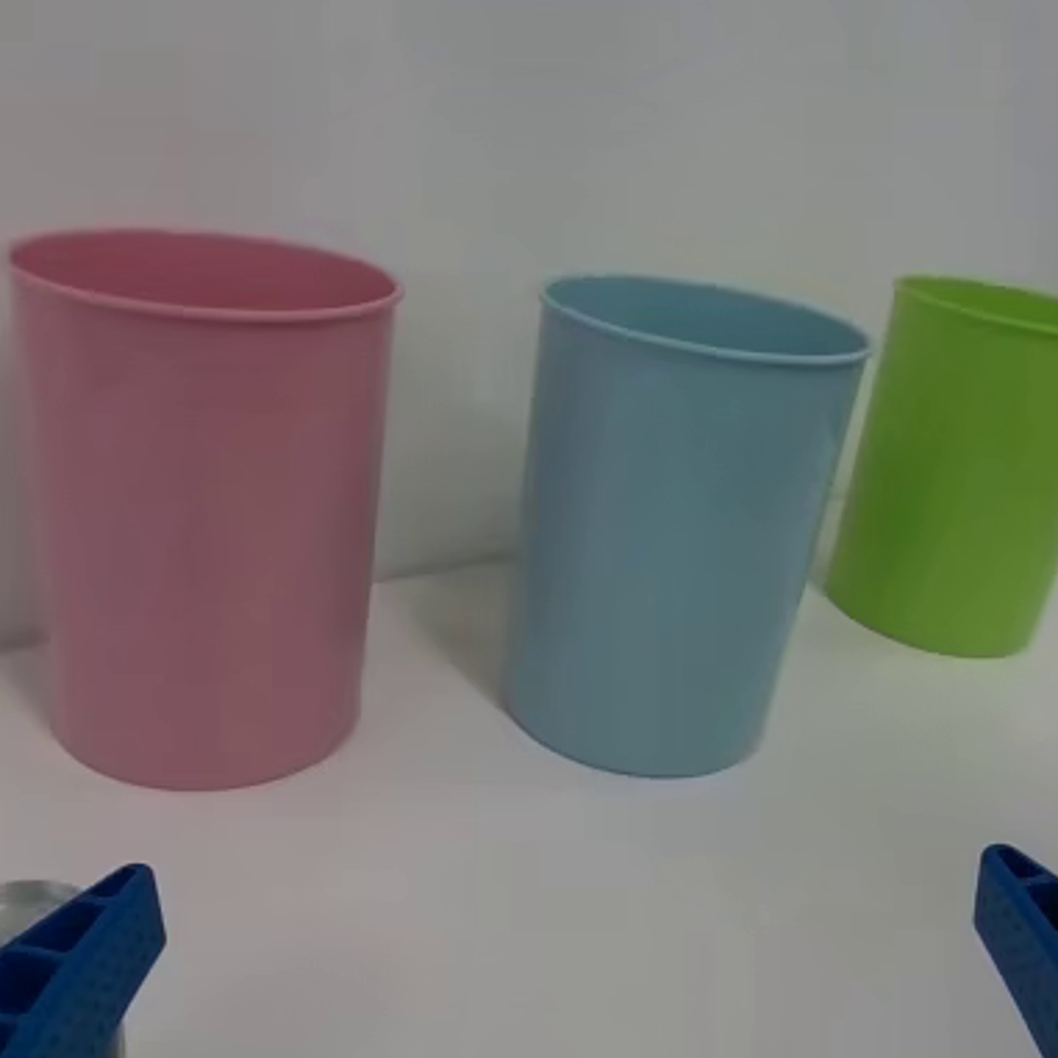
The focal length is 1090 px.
Q1. The lime green bin seen at (x=978, y=448) needs to end up where the pink bin seen at (x=206, y=467) is; how far left/right, up/down and forward/back should it go by the camera's axes?
A: left: 397 mm, down: 37 mm, back: 238 mm B: right: 397 mm, down: 37 mm, back: 238 mm C: right: 397 mm, up: 37 mm, back: 238 mm D: left: 397 mm, up: 37 mm, back: 238 mm
A1. A

Q2. Going by the photo, to move the light blue bin seen at (x=678, y=484) to where the pink bin seen at (x=206, y=467) is, would you go right or left?
A: right B: left
A2. B

Q3. is the pink bin seen at (x=206, y=467) narrow enough for a gripper opening of 84 mm?
A: Yes B: No
A3. B

Q4. Does the light blue bin seen at (x=678, y=484) measure wider than 200 mm?
A: Yes B: No
A4. B

